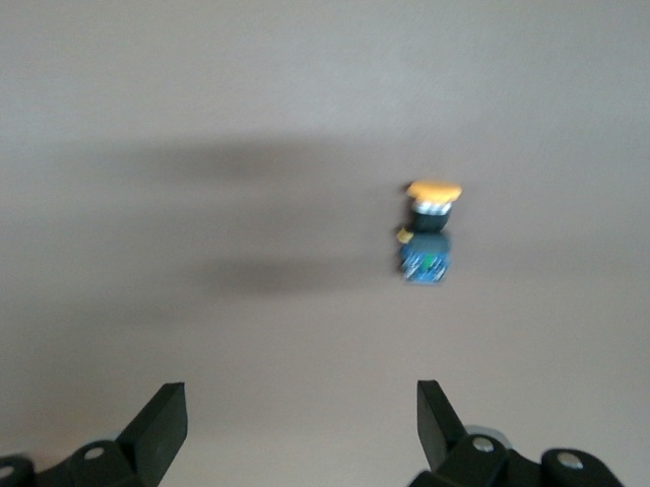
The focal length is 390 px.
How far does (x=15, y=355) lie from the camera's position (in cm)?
34.3

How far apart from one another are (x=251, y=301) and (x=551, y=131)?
28.1 cm

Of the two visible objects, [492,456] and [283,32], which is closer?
[492,456]

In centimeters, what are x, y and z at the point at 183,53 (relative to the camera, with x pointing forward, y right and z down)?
(28.0, -10.3, -13.8)

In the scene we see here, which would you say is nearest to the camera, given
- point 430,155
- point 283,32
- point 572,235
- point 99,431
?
point 283,32

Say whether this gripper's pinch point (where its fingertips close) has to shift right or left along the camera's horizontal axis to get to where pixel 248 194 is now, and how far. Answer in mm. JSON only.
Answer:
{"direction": "left", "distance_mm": 52}

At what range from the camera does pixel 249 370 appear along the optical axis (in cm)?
35.8

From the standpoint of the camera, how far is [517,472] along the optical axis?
9.9 centimetres

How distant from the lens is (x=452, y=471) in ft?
0.30

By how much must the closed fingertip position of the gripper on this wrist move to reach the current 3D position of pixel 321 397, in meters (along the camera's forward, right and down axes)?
(0.206, 0.005, 0.084)

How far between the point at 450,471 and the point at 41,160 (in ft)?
1.12

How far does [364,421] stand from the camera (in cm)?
38.0

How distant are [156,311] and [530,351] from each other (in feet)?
1.12

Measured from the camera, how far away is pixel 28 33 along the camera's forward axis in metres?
0.27

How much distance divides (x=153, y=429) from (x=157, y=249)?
22.4 cm

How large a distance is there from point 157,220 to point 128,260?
0.04 metres

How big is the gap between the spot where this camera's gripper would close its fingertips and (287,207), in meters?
0.18

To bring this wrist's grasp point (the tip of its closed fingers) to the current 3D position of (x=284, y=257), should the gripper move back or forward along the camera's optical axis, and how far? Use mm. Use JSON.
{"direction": "forward", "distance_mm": 164}

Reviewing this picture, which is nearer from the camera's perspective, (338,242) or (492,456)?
(492,456)

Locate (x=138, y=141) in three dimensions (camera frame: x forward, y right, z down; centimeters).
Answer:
(29.6, -14.3, -7.9)

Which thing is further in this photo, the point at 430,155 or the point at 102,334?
the point at 102,334

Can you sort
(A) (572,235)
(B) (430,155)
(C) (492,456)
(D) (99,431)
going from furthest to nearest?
1. (D) (99,431)
2. (A) (572,235)
3. (B) (430,155)
4. (C) (492,456)

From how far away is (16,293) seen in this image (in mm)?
326

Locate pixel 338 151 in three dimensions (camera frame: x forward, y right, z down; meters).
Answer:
(0.305, 0.009, -0.072)

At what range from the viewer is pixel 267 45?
0.28 m

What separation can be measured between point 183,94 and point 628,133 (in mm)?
347

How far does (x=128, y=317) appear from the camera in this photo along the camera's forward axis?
1.107 ft
